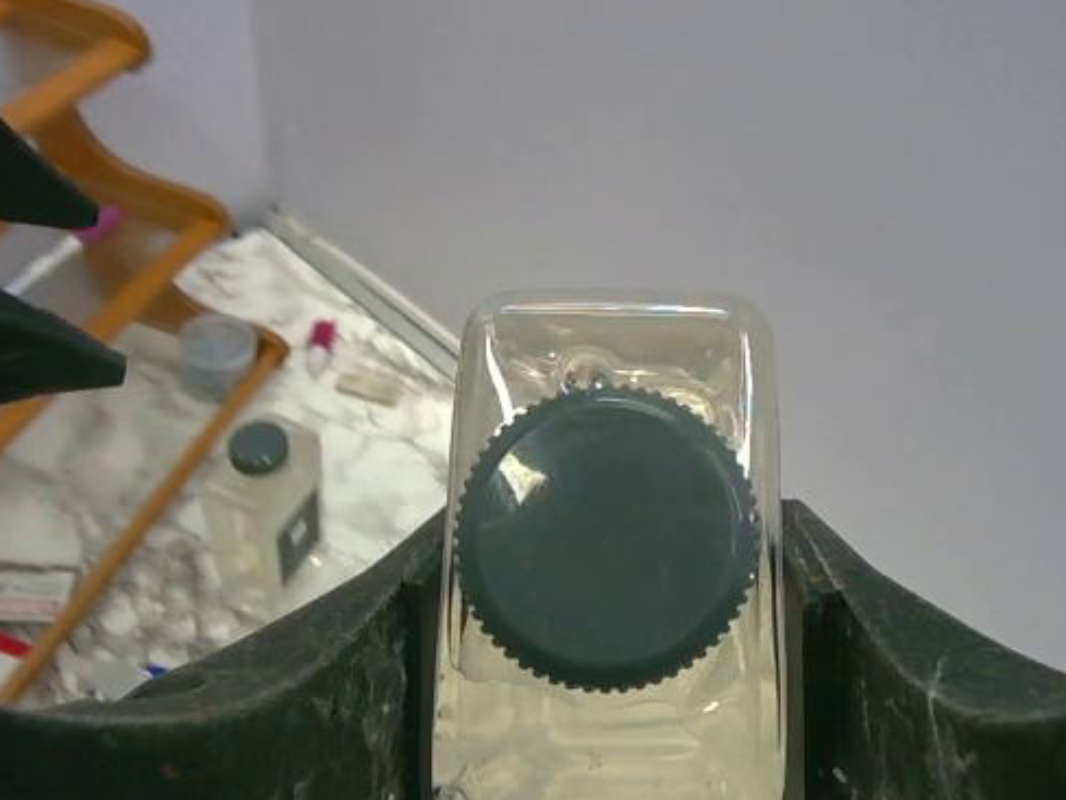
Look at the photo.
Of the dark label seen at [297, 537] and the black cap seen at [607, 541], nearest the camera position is the black cap.
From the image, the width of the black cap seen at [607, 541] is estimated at 3.5 cm.
